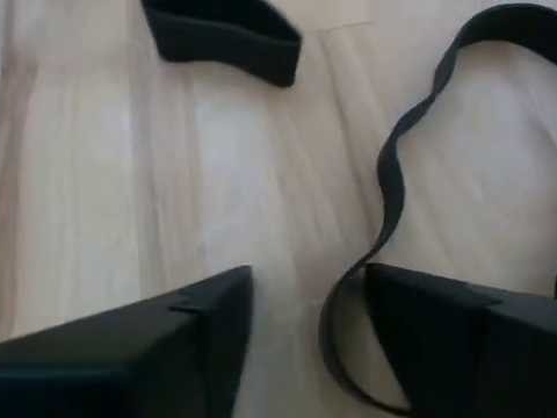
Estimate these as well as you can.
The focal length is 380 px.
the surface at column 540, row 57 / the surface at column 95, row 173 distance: 144mm
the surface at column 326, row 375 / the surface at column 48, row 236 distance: 83mm
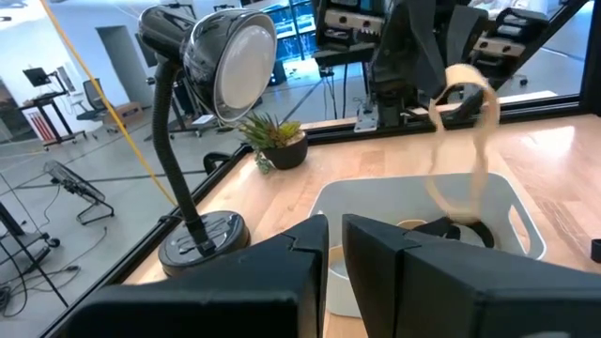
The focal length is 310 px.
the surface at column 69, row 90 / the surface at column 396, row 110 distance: 6183mm
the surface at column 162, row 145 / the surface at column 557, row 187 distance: 526mm
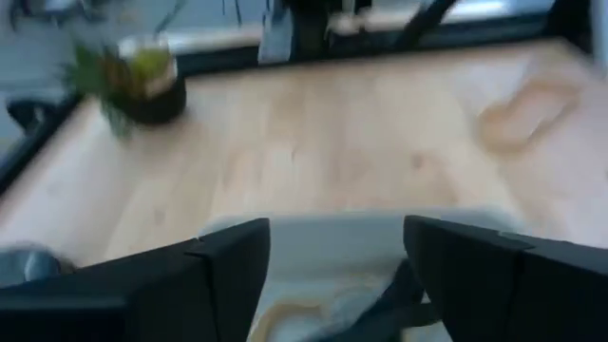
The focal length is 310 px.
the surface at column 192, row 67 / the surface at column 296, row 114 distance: 206mm
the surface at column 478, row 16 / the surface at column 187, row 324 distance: 586mm
